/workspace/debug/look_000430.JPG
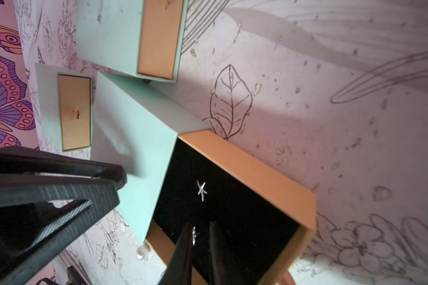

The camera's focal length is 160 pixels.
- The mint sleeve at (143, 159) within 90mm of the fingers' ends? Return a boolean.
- True
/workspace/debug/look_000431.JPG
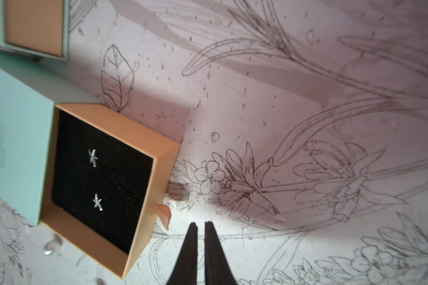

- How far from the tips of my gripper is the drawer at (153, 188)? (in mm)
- ~37mm.
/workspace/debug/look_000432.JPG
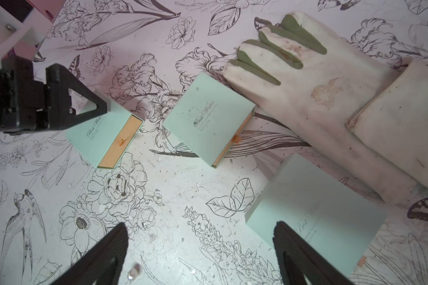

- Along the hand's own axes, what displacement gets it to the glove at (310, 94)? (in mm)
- Right 143mm, up 44mm, forward 153mm.
